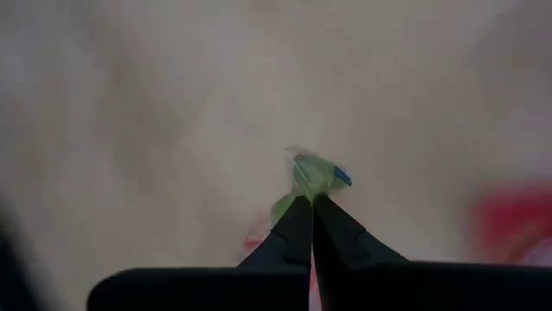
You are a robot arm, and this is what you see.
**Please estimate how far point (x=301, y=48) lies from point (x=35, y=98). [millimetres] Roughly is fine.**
Approximately 245 mm.

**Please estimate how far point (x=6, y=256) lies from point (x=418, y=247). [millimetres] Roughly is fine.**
Approximately 368 mm.

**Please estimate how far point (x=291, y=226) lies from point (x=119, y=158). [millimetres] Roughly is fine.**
Approximately 200 mm.

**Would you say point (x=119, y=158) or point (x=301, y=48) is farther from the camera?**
Point (x=119, y=158).

